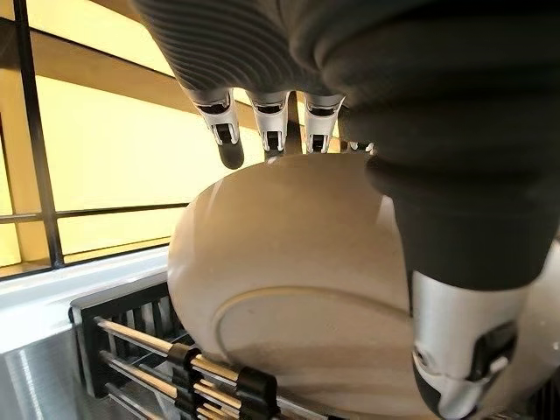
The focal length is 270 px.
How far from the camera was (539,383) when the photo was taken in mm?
113

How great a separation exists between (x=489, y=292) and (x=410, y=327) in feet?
0.20

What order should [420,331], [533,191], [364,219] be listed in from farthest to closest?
[364,219] → [420,331] → [533,191]

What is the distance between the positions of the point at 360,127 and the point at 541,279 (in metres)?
0.08

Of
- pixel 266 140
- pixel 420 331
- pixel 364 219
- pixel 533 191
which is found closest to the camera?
pixel 533 191

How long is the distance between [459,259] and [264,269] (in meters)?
0.08

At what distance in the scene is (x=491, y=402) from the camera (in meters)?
0.10

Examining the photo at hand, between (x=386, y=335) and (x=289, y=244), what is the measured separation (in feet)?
0.19

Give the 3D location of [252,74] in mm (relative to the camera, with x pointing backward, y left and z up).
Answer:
(-80, 9, 44)

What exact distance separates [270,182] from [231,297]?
0.06 m

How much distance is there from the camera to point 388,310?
0.11m

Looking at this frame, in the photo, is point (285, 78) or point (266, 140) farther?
point (266, 140)

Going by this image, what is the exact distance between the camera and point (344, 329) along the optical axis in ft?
0.41

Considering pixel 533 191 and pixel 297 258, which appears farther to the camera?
pixel 297 258

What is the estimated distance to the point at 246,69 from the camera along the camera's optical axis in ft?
0.25

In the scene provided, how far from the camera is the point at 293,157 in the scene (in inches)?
4.62

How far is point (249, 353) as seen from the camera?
154 millimetres

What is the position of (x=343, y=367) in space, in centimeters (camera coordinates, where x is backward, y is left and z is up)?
(-13.5, -2.9, -7.0)

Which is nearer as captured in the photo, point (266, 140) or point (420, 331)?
point (420, 331)

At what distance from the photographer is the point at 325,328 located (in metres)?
0.13

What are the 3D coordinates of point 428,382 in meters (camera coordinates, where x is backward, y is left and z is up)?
(-0.081, -0.043, -0.047)

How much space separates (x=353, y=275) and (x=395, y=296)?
0.71 inches

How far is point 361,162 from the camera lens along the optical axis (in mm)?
101
